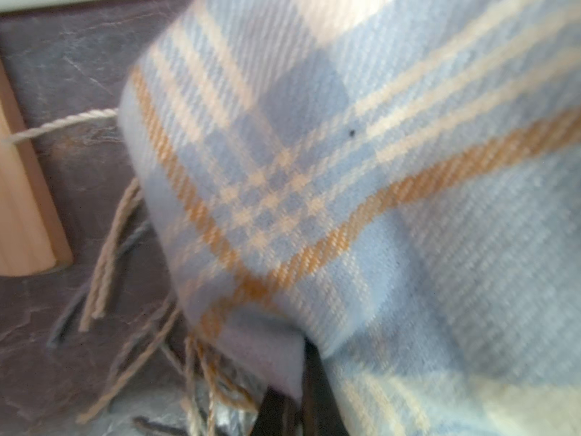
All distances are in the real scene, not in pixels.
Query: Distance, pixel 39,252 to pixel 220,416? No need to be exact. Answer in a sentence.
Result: A string stretched from pixel 39,252 to pixel 220,416 would measure 105 millimetres.
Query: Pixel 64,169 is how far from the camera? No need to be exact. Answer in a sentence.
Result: The photo places pixel 64,169 at a depth of 122 millimetres.
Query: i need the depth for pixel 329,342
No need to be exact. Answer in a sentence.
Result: The camera sees pixel 329,342 at a depth of 85 millimetres.
